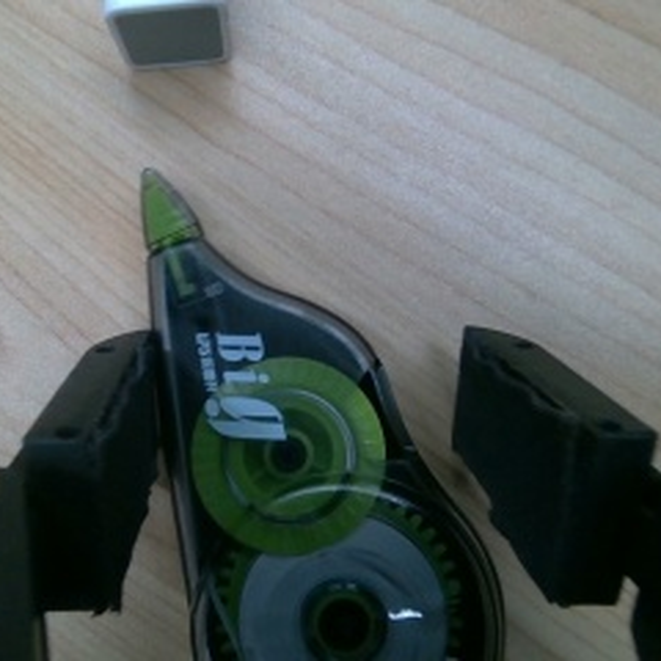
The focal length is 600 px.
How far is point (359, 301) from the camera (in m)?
0.110
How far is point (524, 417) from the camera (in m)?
0.073
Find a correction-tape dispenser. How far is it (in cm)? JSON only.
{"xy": [293, 469], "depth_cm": 8.3}
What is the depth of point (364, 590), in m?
0.080
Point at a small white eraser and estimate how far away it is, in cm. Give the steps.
Location: (172, 31)
Endpoints: (114, 34), (227, 34)
Size in the image = 227 - 114 = 113 px
True size ~ 1.9 cm
Depth = focal length * true size / size in the image = 600 * 1.9 / 113 = 10.1 cm
